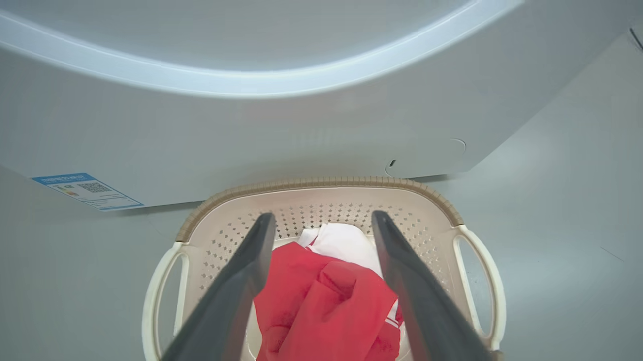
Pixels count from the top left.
Which one is less deep in the scene, the blue label at (85, 190) or pixel (157, 51)?
1) pixel (157, 51)
2) the blue label at (85, 190)
Answer:
1) pixel (157, 51)
Can you tell how far pixel (110, 138) is from the camera?
1) 0.428 metres
2) 0.219 metres
Answer:
2) 0.219 metres
Could you figure out which of pixel (523, 343) and pixel (387, 103) is farther away?
1) pixel (387, 103)
2) pixel (523, 343)
Answer:
2) pixel (523, 343)
For this image, determine the depth of pixel (85, 272).
1) 1.171 metres
2) 0.623 metres
3) 0.332 metres
Answer:
3) 0.332 metres
Measured from the camera, is pixel (137, 89) farther than pixel (137, 256)?
1) Yes
2) No
Answer:
2) No
